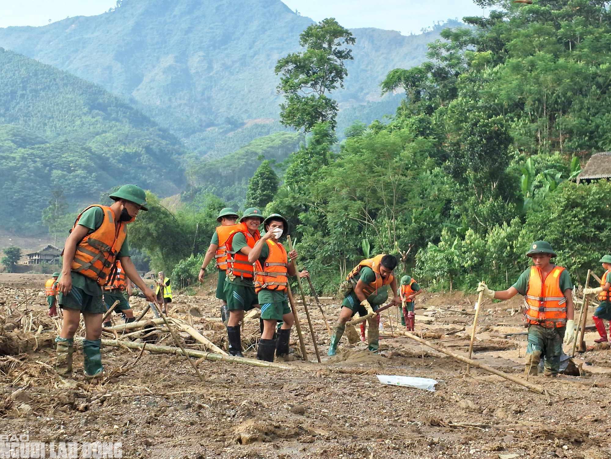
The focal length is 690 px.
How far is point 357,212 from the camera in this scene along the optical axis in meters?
28.0

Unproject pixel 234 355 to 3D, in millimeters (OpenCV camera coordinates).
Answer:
(-887, 1567, 8539)

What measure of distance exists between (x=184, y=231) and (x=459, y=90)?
59.2 feet

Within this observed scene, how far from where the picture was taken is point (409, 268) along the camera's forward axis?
87.7 feet

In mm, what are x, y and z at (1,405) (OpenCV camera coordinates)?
(-2226, 1288, 5020)

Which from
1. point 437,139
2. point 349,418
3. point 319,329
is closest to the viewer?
point 349,418

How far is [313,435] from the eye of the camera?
4.86m

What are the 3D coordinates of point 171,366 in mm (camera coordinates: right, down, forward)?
(-1453, 1486, 7461)

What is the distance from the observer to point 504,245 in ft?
71.1

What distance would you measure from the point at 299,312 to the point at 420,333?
6784 millimetres

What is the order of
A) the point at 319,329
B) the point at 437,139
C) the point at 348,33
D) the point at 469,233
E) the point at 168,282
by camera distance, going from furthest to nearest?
1. the point at 348,33
2. the point at 437,139
3. the point at 469,233
4. the point at 168,282
5. the point at 319,329

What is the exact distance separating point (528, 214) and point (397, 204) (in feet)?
20.7

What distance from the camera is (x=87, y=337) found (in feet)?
20.6

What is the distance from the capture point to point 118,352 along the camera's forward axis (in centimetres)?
833

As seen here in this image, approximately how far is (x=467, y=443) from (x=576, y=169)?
85.7ft

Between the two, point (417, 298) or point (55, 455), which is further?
point (417, 298)

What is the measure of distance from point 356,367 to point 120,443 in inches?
180

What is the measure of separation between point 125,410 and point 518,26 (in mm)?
47393

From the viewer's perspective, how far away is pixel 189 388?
6078 mm

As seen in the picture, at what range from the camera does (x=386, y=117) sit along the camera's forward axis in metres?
36.2

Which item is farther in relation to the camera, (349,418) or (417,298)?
(417,298)

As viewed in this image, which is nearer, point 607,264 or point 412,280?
point 607,264

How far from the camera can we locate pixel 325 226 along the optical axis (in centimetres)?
3036
